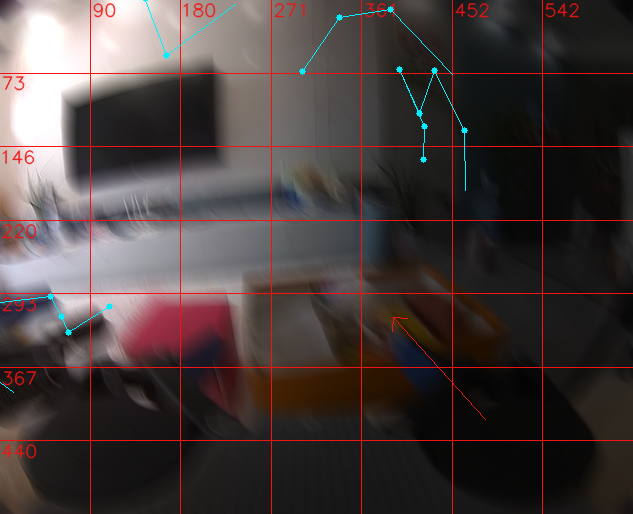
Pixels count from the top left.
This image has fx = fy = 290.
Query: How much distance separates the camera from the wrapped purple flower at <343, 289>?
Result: 395 millimetres.
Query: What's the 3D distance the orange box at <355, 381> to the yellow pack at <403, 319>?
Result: 136 millimetres.
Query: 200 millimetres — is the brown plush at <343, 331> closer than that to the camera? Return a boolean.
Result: False
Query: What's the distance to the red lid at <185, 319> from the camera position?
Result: 312 millimetres.
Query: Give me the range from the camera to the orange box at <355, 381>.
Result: 260 millimetres.
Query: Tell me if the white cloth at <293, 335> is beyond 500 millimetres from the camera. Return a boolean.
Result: False
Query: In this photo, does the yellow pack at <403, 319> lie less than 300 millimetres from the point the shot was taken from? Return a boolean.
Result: False
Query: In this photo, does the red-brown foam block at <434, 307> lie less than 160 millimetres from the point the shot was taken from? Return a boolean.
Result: False
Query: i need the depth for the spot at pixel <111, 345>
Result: 434 millimetres.
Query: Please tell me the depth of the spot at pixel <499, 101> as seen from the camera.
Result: 1987 millimetres.
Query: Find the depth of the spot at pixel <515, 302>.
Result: 1290 millimetres.
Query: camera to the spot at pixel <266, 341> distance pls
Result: 370 millimetres.
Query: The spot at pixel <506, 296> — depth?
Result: 1366 millimetres.
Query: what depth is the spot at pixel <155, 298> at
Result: 611 millimetres.
